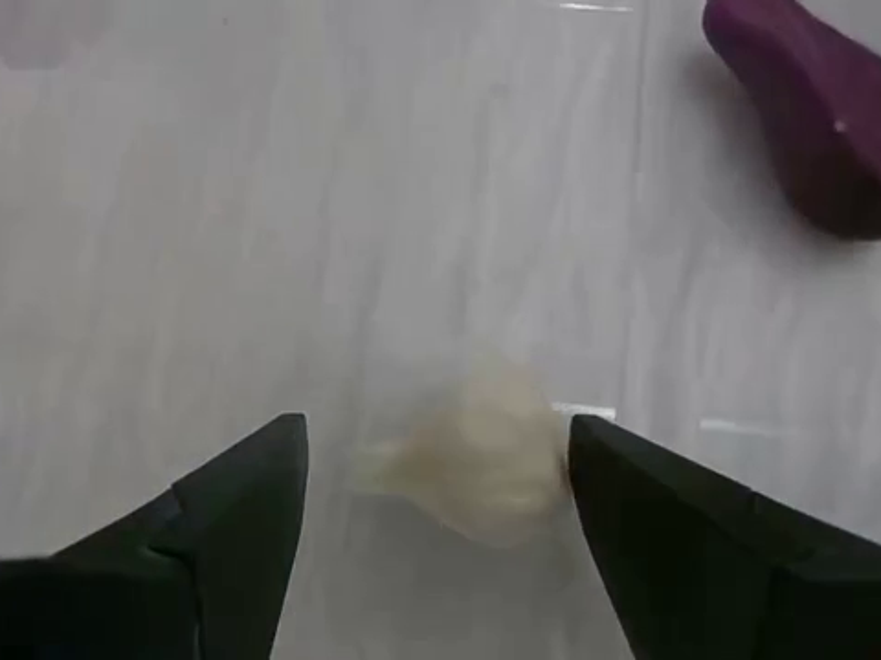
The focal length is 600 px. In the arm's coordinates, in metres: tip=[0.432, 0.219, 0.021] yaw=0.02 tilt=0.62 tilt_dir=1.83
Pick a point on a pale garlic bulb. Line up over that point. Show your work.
Pale garlic bulb: at (472, 468)
Spot straight below the gripper: (444, 435)
Offset right in the picture: about 0.006 m
Offset up in the picture: about -0.006 m
Picture right, in the arm's axes = (cos(yaw), sin(yaw)) = (cos(0.02), sin(0.02)) = (1.000, 0.020)
Picture up, in the arm's axes = (-sin(yaw), cos(yaw)) = (-0.020, 1.000)
Move = offset right * picture right + offset up * picture up = 0.006 * (1.000, 0.020) + (-0.006) * (-0.020, 1.000) = (0.006, -0.006) m
Goal = tip + move = (0.432, 0.219) + (0.006, -0.006) = (0.438, 0.213) m
Length of the move = sqrt(0.006^2 + (-0.006)^2) = 0.008 m
Lined up before the move (within 0.02 m)? 0.008 < 0.02, so yes
